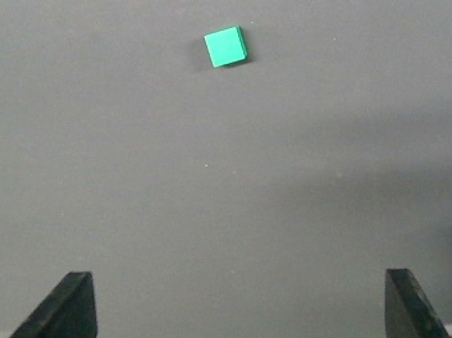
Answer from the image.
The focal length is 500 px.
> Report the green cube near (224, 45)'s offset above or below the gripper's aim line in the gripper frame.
10.5 cm up
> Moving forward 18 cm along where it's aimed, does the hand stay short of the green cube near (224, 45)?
yes
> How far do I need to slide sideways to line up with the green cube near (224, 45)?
4.2 cm left
